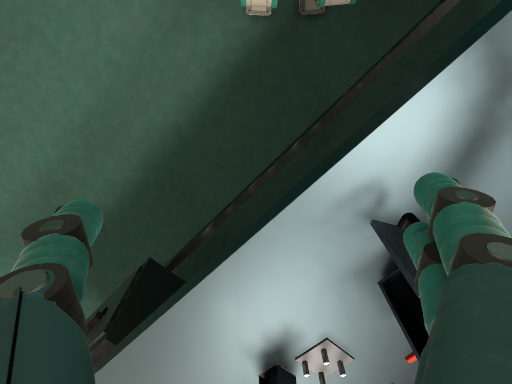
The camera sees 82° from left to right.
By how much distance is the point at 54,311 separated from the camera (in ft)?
0.22

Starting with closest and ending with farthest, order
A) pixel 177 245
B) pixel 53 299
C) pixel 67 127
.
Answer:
1. pixel 53 299
2. pixel 67 127
3. pixel 177 245

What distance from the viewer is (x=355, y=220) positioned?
0.65 metres

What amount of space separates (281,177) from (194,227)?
0.54m

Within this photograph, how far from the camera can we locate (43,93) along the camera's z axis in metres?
1.29

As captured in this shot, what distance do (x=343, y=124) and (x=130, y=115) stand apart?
0.96 m

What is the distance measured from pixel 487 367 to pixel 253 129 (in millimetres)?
1343

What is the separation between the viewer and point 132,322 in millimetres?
1038

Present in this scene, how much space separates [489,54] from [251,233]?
1.830ft

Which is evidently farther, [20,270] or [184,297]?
[184,297]

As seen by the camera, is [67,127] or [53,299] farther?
[67,127]

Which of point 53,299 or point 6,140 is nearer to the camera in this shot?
point 53,299

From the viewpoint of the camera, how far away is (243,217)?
5.068 ft

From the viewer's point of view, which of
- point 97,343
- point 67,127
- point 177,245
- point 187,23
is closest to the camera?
point 97,343

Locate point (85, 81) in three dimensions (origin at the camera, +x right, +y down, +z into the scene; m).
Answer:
(-0.733, -0.475, 1.267)

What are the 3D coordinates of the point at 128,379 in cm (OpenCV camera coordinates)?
(-38.4, 56.5, 88.8)

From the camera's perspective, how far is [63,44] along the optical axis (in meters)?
1.21

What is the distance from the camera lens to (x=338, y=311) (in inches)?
30.05

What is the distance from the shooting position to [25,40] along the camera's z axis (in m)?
1.20

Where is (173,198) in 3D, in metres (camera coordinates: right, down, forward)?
(-0.420, 0.033, 1.501)

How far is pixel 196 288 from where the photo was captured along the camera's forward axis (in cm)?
73.4

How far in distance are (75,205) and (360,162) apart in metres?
0.55

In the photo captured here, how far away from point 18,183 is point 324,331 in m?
1.59
